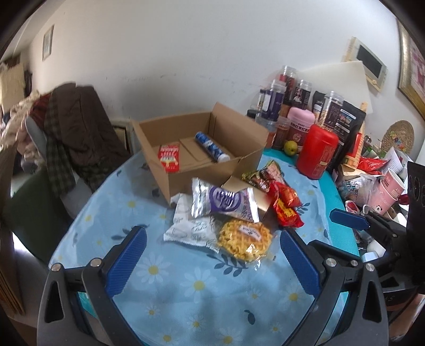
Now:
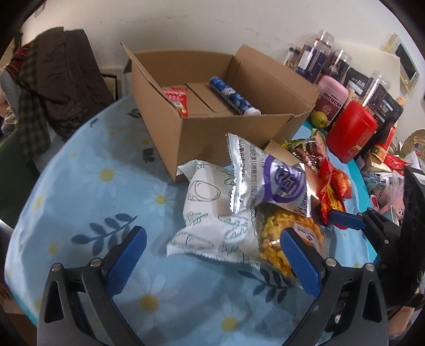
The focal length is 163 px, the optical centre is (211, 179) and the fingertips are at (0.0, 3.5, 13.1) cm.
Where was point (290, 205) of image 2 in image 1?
[234, 213]
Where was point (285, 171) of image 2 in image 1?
[222, 194]
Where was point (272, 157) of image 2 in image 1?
[216, 188]
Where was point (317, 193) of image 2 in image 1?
[269, 206]
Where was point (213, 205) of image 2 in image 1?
[186, 214]
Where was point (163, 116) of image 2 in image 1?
[160, 172]
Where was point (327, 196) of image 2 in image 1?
[280, 207]
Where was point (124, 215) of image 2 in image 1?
[142, 225]
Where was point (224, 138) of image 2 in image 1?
[193, 180]
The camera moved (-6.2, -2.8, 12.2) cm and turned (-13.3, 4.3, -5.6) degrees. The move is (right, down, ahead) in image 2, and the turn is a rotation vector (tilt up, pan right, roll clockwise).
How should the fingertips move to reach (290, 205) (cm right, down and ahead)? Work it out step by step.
Same point in image 1: (234, 213)
Lens distortion: too large to triangulate
Estimated depth ~ 14.2 cm
Right of the camera ~ 7.5 cm
Down from the camera ~ 2.4 cm
Offset = (right, down, depth) - fingertips = (7.5, 2.4, 14.2) - (0.0, 3.5, 13.1) = (7.5, -1.1, 1.1) cm
If I closed now, would that point be between the fingertips? no
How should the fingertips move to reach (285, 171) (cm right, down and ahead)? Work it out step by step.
Same point in image 1: (222, 194)
Lens distortion: too large to triangulate
Estimated depth ~ 12.4 cm
Right of the camera ~ 6.1 cm
Down from the camera ~ -0.7 cm
Offset = (right, down, depth) - fingertips = (6.1, -0.7, 12.4) - (0.0, 3.5, 13.1) = (6.1, -4.2, -0.7) cm
If I closed now, would that point be between the fingertips? no
